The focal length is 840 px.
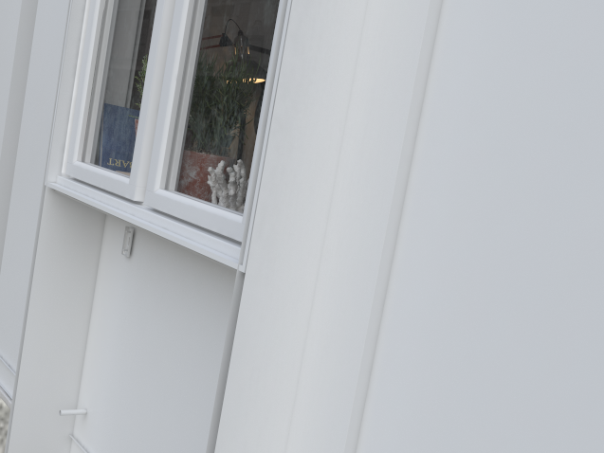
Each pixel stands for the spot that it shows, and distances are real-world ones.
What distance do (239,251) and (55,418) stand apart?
1.21m

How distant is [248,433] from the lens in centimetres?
147

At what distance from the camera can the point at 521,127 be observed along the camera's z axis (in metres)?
1.17

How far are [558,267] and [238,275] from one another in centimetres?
56

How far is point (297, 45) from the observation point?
139cm

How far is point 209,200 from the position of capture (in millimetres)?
1663

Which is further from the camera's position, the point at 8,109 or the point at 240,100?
the point at 8,109

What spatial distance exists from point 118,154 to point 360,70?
82cm

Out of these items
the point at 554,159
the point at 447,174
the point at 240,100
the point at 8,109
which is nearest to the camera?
the point at 554,159

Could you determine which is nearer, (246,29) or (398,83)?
(398,83)

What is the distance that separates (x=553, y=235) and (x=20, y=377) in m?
1.71

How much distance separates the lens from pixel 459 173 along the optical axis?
1259 mm

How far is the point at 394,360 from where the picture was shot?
1.34 m

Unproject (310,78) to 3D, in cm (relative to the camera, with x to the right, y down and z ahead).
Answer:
(2, -25, 141)

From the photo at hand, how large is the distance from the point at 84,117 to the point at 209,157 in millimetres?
689

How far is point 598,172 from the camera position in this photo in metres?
1.05

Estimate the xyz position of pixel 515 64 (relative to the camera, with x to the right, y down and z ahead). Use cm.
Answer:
(30, -23, 119)

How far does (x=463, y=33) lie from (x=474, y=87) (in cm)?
9

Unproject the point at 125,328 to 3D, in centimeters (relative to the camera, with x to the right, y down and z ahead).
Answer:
(-46, 27, 222)

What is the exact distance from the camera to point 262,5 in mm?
1564

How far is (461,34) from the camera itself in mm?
1286

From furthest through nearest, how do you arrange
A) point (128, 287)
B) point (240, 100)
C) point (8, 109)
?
1. point (8, 109)
2. point (128, 287)
3. point (240, 100)

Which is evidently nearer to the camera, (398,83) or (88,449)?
(398,83)
